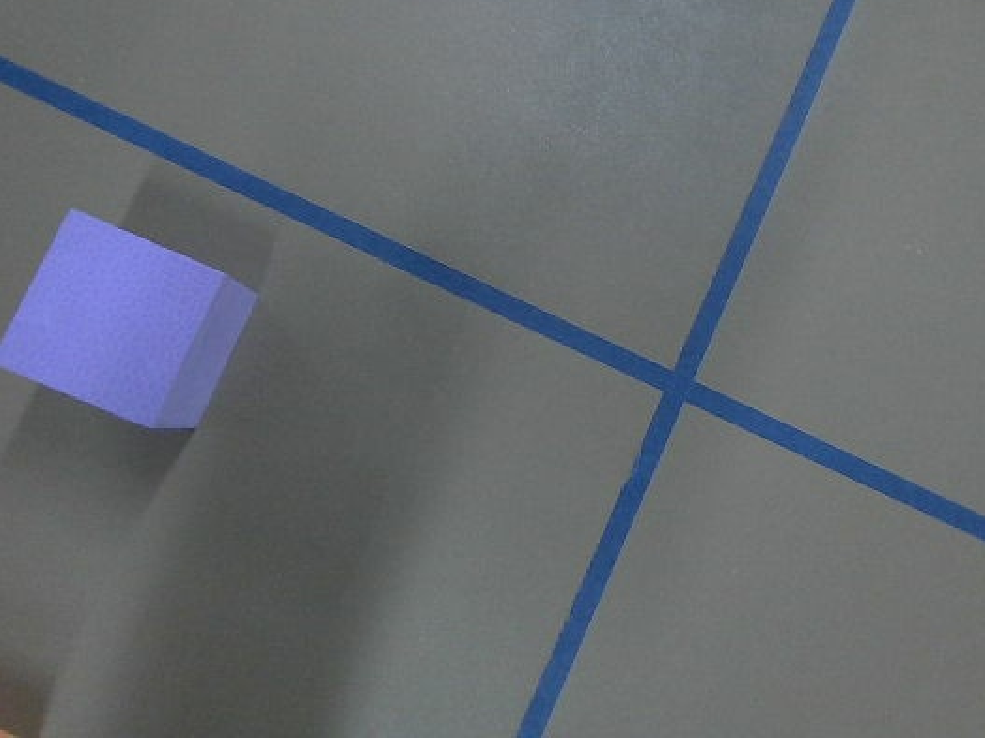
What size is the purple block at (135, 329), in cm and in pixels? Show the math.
Real size ≈ 7.7 cm
Opposite edges: (31, 284), (222, 367)
Size in pixels = √((222 − 31)² + (367 − 284)²) = 208 px
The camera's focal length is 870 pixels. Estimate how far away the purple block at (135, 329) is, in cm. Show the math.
Distance = focal length × real size / size in pixels = 870 × 7.7 / 208 = 32.2 cm
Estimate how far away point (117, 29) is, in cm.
38.2
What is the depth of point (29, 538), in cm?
35.1
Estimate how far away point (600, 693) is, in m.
0.362
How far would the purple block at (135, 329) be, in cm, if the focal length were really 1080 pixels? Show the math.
Distance = focal length × real size / size in pixels = 1080 × 7.7 / 208 = 40.0 cm
